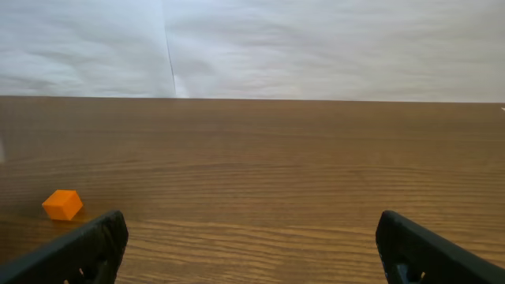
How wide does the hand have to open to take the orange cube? 1.7 inches
